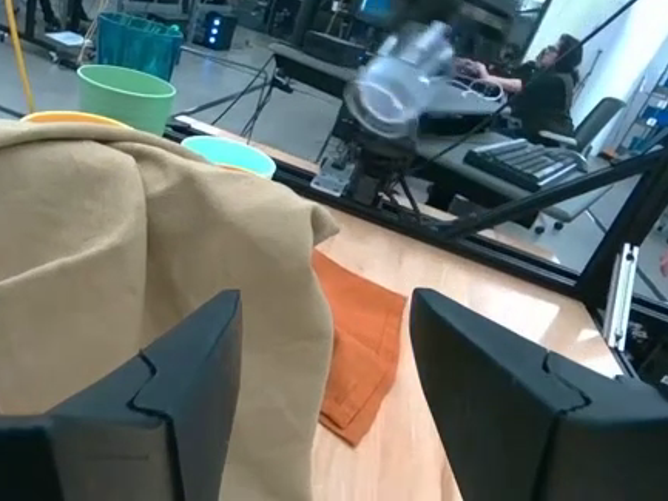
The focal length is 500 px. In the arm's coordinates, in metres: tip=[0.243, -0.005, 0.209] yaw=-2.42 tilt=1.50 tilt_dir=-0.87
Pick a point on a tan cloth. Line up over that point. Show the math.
Tan cloth: pixel (64, 255)
Where the gripper would land: below the picture
Gap right in the picture ≈ -0.093 m
Gap up in the picture ≈ 0.110 m
Picture right, in the arm's axes = (cos(yaw), sin(yaw)) = (cos(-2.42), sin(-2.42)) = (-0.751, -0.661)
Picture up, in the arm's axes = (-sin(yaw), cos(yaw)) = (0.661, -0.751)
Move = gap right · picture right + gap up · picture up = -0.093 · (-0.751, -0.661) + 0.110 · (0.661, -0.751) = (0.143, -0.021) m
Goal = tip + move = (0.243, -0.005) + (0.143, -0.021) = (0.386, -0.026) m
Length of the move = √(0.143² + (-0.021)²) = 0.145 m
Lined up before the move (within 0.02 m)? 0.145 ≥ 0.02, so no
